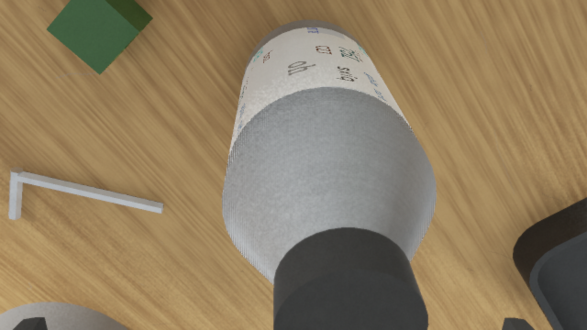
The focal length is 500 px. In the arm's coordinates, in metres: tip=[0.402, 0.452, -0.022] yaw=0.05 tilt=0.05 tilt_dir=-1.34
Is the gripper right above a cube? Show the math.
Cube: at (99, 28)
Going straight down, the gripper lands at: (277, 288)
Offset right in the picture ~ -0.066 m
Offset up in the picture ~ 0.043 m
Picture right, in the arm's axes = (cos(yaw), sin(yaw)) = (cos(0.05), sin(0.05)) = (0.999, 0.050)
Picture up, in the arm's axes = (-sin(yaw), cos(yaw)) = (-0.050, 0.999)
Move = offset right * picture right + offset up * picture up = -0.066 * (0.999, 0.050) + 0.043 * (-0.050, 0.999) = (-0.068, 0.040) m
Goal = tip + move = (0.402, 0.452) + (-0.068, 0.040) = (0.334, 0.492) m
Distance to move = sqrt((-0.068)**2 + 0.040**2) = 0.079 m
Lined up (within 0.02 m)? 0.079 >= 0.02, so no
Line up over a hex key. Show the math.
Hex key: at (70, 188)
Going straight down, the gripper lands at: (277, 288)
Offset right in the picture ~ -0.098 m
Offset up in the picture ~ -0.037 m, ignoring height (the point only appears above the landing spot because of the viewpoint)
Picture right, in the arm's axes = (cos(yaw), sin(yaw)) = (cos(0.05), sin(0.05)) = (0.999, 0.050)
Picture up, in the arm's axes = (-sin(yaw), cos(yaw)) = (-0.050, 0.999)
Move = offset right * picture right + offset up * picture up = -0.098 * (0.999, 0.050) + (-0.037) * (-0.050, 0.999) = (-0.096, -0.042) m
Goal = tip + move = (0.402, 0.452) + (-0.096, -0.042) = (0.306, 0.410) m
Distance to move = sqrt((-0.096)**2 + (-0.042)**2) = 0.105 m
Lined up to begin with (within 0.02 m)? 0.105 >= 0.02, so no
